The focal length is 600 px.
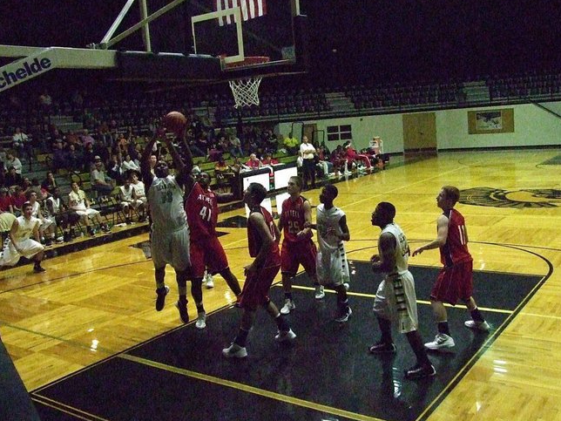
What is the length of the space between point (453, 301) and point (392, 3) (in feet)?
71.9

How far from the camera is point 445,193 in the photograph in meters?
5.19

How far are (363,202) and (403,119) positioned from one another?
15336 millimetres

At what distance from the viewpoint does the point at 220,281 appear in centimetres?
832

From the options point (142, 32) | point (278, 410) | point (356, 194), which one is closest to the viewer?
point (278, 410)

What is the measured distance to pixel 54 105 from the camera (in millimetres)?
18571

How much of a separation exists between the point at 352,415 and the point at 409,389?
23.7 inches

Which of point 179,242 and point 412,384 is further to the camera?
point 179,242

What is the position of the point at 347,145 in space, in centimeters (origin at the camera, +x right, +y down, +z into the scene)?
(252, -247, 2249)

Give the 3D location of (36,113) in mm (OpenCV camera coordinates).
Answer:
(-7196, -2850, 17718)

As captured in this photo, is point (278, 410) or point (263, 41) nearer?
point (278, 410)

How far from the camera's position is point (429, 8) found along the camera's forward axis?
24.9 metres

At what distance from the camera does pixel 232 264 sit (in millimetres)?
9208

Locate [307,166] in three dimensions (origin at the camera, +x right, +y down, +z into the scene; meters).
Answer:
(0.81, -1.33, 18.17)

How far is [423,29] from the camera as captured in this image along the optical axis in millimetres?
25793

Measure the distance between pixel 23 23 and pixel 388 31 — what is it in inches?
623

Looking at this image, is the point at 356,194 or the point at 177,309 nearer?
the point at 177,309

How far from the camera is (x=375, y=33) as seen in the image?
26208 mm

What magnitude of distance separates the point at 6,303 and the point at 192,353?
3.68 metres

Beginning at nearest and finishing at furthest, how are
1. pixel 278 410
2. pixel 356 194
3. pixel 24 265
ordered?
pixel 278 410
pixel 24 265
pixel 356 194

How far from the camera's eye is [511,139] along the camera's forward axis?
26.6 metres

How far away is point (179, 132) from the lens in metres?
5.51

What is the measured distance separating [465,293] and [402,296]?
1028 millimetres
